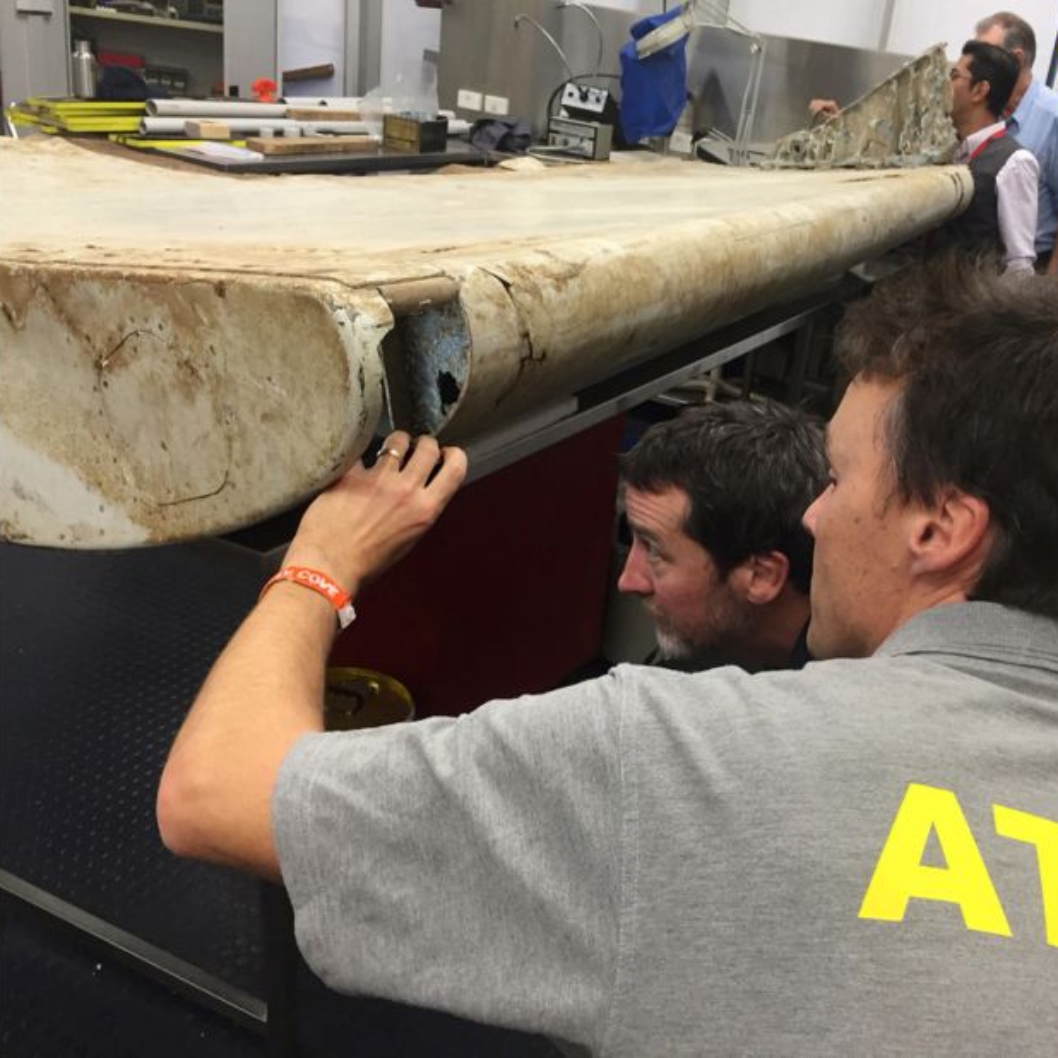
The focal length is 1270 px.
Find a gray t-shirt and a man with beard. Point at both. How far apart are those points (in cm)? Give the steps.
Gray t-shirt: pixel (822, 858), depth ≈ 61.2 cm
Man with beard: pixel (725, 533), depth ≈ 114.0 cm
Difference in the image plane ≈ 16.0 cm
Depth difference = 114.0 − 61.2 = 52.8 cm
Total distance = √(difference in the image plane² + depth difference²) = √(16.0² + 52.8²) = 55.2 cm
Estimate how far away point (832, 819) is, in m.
0.619
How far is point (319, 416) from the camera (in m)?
0.677
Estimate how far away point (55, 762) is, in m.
1.537
